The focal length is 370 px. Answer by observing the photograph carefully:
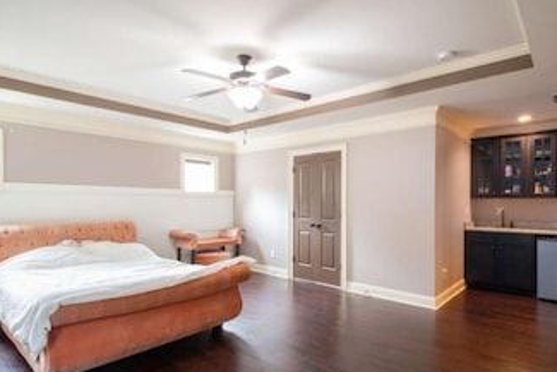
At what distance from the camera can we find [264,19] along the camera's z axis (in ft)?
9.18

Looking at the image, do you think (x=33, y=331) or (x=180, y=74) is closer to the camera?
(x=33, y=331)

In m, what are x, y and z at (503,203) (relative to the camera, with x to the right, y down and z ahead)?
(3.49, 0.31, 5.51)

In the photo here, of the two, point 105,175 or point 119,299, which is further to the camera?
point 105,175

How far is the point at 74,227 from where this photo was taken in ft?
16.0

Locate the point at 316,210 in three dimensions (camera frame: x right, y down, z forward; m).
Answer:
(0.62, 0.43, 5.72)

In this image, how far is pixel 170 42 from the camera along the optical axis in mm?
3198

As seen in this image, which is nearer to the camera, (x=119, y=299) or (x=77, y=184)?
(x=119, y=299)

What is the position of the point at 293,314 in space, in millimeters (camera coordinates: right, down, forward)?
(194, 1512, 4093)

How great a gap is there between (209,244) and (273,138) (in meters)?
2.05

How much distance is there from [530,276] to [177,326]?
14.7ft

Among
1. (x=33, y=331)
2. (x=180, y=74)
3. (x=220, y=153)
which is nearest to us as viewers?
(x=33, y=331)

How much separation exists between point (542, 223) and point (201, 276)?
495cm

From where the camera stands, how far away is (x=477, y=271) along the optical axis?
5.12 metres

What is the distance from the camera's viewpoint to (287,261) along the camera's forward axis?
6150 millimetres

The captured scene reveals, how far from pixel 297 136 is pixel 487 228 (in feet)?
10.4

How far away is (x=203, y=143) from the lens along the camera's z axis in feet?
21.7

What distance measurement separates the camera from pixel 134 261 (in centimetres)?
438

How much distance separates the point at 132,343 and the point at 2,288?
1.42 m

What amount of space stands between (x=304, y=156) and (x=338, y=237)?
1414mm

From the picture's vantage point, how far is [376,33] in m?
2.96

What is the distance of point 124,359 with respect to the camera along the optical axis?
117 inches

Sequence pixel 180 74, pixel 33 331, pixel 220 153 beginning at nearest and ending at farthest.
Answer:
pixel 33 331 < pixel 180 74 < pixel 220 153
